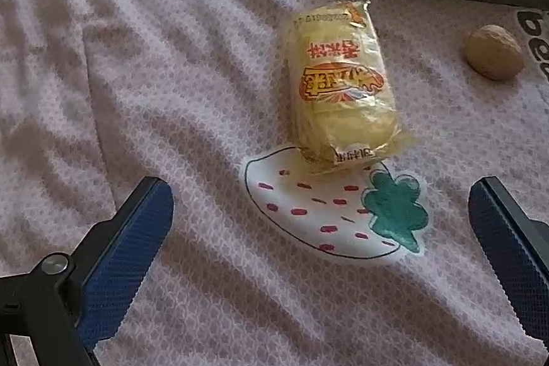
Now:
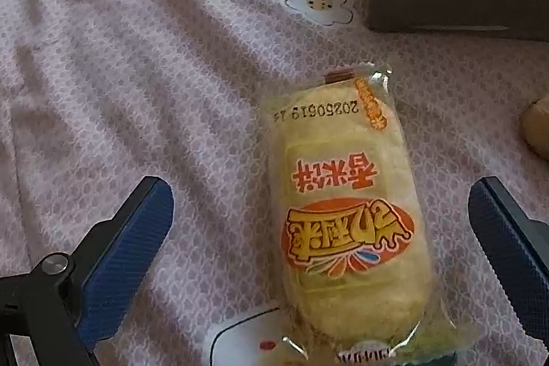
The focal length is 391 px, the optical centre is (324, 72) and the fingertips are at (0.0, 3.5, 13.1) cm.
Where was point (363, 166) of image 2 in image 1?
[351, 47]
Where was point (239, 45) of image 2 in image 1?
out of view
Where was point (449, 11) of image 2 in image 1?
out of view
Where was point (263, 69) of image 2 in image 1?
[282, 5]
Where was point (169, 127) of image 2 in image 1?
[215, 39]
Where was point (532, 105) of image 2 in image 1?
[471, 35]
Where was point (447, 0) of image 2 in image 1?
out of view
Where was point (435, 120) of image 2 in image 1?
[400, 41]
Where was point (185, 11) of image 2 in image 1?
out of view
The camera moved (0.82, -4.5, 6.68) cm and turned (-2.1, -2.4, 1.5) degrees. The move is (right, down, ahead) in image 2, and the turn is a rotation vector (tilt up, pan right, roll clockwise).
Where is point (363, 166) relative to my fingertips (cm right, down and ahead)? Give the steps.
In image 1: (351, 47)
Lens distortion: small
With the camera's turn undone = (351, 47) rotated by (2.1, 2.4, -1.5) degrees = (367, 32)
Shift in y = 32 - 166 = -134 px
Pixels from centre = 32 - 72 = -40 px
Depth = (focal length * move down - pixels from centre * move ahead) / shift = (391 * (-4.5) - (-40) * 6.68) / (-134) = (-1759.5 - (-267.2)) / (-134) = -1492.3 / (-134) = 11.1 cm
Right of the camera = (x - centre x) * depth / focal length = (363 - 324) * 11.1 / 391 = 1.1 cm
Down from the camera = (y - centre y) * depth / focal length = (166 - 72) * 11.1 / 391 = 2.7 cm
Offset = (right, down, depth) - fingertips = (1.1, 2.7, 11.1) - (0.0, 3.5, 13.1) = (1.1, -0.8, -2.0) cm
Between the fingers? maybe
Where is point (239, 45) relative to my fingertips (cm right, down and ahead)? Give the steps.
In image 1: out of view, so can't triangulate
Estimated depth ≈ 16.1 cm
Right of the camera = (x - centre x) * depth / focal length = (239 - 324) * 16.1 / 391 = -3.5 cm
Down from the camera = (y - centre y) * depth / focal length = (45 - 72) * 16.1 / 391 = -1.1 cm
Offset = (right, down, depth) - fingertips = (-3.5, -1.1, 16.1) - (0.0, 3.5, 13.1) = (-3.5, -4.6, 3.0) cm
Between the fingers? no
